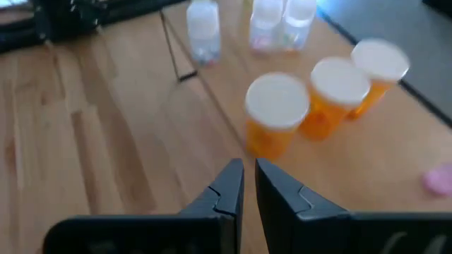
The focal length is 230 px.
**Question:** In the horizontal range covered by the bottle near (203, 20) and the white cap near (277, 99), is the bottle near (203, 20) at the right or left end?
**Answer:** Left

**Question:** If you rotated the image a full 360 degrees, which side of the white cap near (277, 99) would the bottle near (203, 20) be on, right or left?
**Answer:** Left

